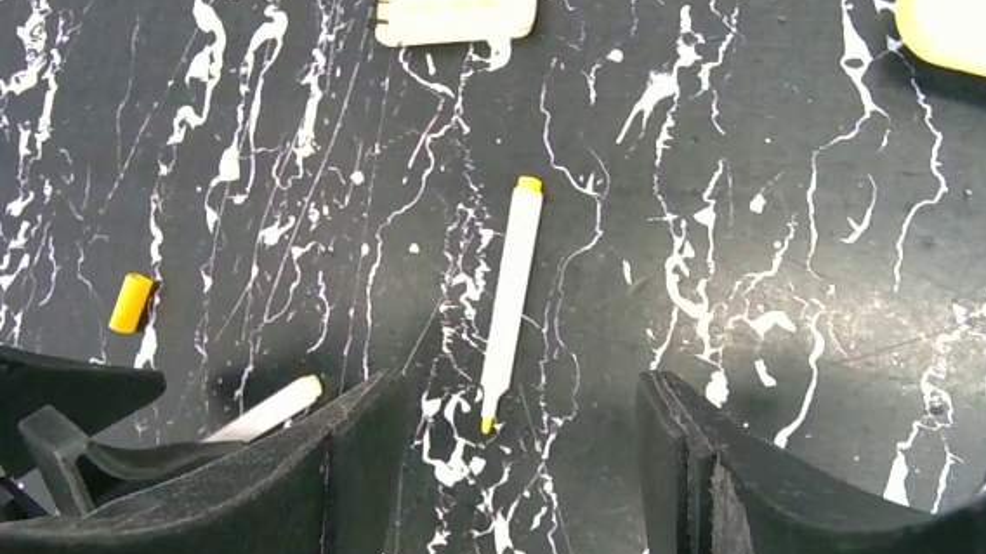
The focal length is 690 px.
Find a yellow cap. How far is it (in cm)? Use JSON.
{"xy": [136, 289], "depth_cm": 36.0}
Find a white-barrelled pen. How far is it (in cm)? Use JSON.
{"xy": [526, 202], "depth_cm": 29.5}
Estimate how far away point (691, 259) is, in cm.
28.0
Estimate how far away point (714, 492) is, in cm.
8.4
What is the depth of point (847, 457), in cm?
25.7
